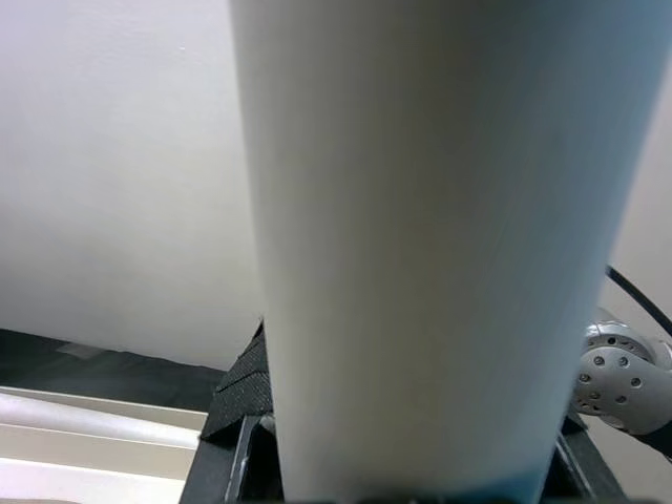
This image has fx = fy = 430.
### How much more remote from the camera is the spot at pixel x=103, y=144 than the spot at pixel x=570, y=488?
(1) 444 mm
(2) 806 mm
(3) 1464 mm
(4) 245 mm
(1) 444 mm

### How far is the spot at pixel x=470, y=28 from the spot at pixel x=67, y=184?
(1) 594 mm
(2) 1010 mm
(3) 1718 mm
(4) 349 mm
(1) 594 mm

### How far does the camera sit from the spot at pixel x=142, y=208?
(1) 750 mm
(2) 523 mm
(2) 523 mm

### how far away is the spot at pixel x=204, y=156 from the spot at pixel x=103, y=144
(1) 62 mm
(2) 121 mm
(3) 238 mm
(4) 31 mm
(2) 121 mm

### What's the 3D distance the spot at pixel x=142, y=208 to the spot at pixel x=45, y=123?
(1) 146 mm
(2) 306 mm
(1) 146 mm

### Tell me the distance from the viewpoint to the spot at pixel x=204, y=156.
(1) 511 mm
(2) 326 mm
(1) 511 mm

